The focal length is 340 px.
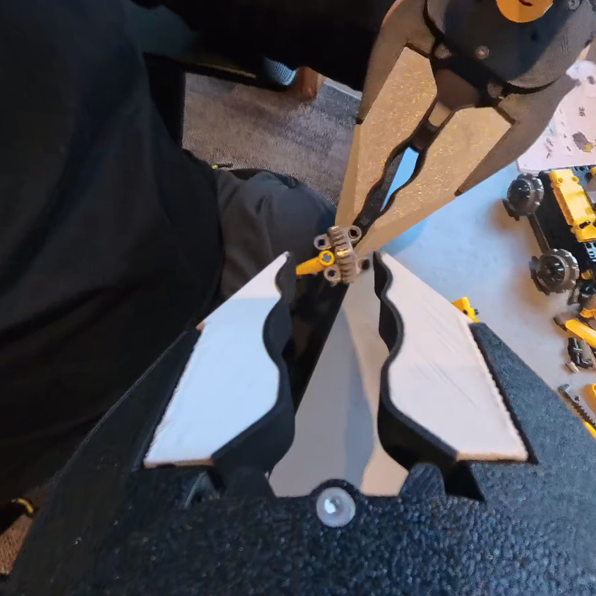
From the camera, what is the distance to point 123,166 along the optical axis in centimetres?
24.2

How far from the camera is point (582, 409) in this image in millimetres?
253

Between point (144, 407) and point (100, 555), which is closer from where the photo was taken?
point (100, 555)

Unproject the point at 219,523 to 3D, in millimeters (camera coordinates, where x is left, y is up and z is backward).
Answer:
(11, -33, -52)

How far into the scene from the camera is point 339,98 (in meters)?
1.231

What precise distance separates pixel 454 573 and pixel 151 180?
0.281 meters

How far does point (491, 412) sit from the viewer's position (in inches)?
2.62

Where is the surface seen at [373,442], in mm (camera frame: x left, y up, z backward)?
(-59, -108, -251)

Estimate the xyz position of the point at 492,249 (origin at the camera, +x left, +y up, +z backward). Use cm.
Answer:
(-18.9, 4.7, -30.3)

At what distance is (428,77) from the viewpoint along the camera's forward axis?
151 mm

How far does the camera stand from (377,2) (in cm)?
23.6

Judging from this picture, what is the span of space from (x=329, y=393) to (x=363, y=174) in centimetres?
16.6

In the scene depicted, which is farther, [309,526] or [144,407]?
[144,407]

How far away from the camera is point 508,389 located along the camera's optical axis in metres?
0.071

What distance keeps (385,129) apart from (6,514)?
0.618 m

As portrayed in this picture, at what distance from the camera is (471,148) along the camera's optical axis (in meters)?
0.153

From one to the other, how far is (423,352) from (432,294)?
1.10 inches

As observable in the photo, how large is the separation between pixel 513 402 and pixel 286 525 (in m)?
0.052

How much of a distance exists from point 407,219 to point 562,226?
0.768 ft

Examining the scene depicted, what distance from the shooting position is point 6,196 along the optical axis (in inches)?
7.57
